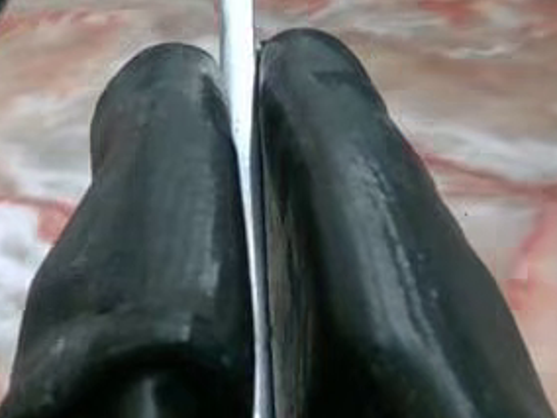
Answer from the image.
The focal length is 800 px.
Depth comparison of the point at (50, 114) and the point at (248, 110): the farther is the point at (50, 114).
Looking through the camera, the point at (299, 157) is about 0.07m away.
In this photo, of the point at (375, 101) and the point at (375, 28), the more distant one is the point at (375, 28).
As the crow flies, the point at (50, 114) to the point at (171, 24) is 0.18m.
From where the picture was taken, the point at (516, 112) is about 0.49m away.
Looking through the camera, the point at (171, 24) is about 0.57m away.
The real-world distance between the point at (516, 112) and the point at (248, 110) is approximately 0.42m.
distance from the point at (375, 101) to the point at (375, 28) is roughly 0.54m
